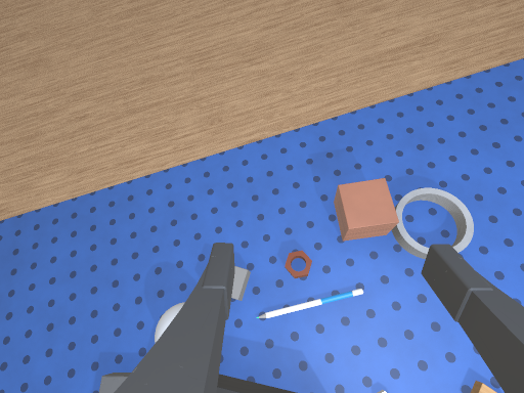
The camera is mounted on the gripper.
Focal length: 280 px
Q1. what sideways move puts the gripper in line with the cube near (364,209)?
A1. 9.6 centimetres right

Q2. Where is point (400,157) left-right relative to the gripper fingers, and how far?
A2. 18.1 centimetres right

Q3. How far forward must the end effector still travel before its fingertips draw level with the cube near (364,209)?
A3. 20.5 centimetres

Q4. How far to go forward till I'm level with point (338,153)?
A4. 33.5 centimetres

Q5. Along the gripper's pointing direction, how far is the fingertip plane from the roll of tape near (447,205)?
A5. 24.0 centimetres

